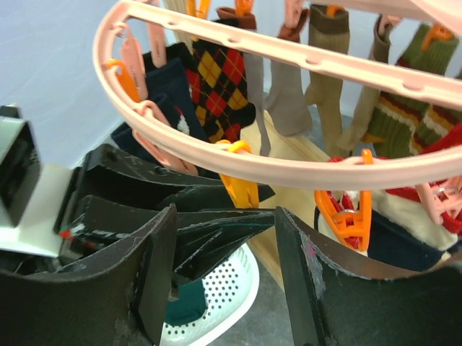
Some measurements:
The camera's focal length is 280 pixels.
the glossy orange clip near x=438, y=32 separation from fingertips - 34.5 cm
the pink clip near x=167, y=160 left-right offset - left 4.4 cm
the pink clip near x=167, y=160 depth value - 21.3 cm
